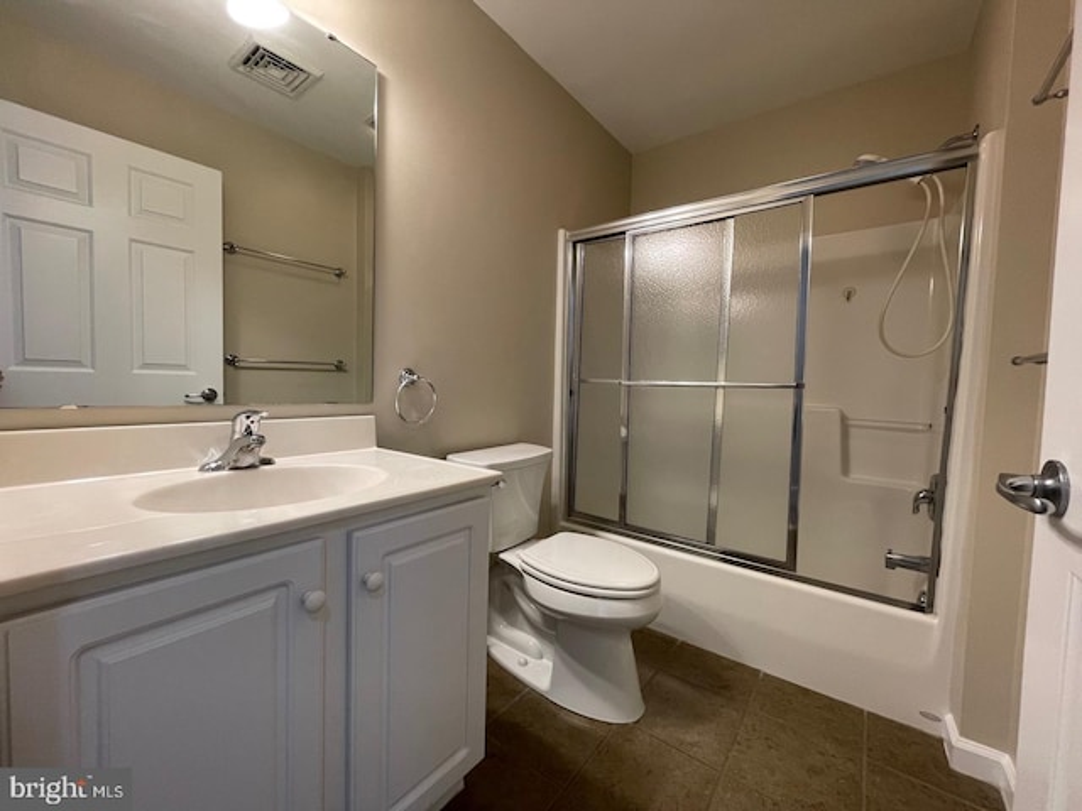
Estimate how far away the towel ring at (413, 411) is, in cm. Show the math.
Opposite edges: (412, 368), (412, 425)
Physical size ≈ 19.1 cm
Size in pixels = 425 - 368 = 57 px
Focal length ≈ 440 px
Distance from the camera = focal length · physical size / size in pixels = 440 · 19.1 / 57 = 147.4 cm
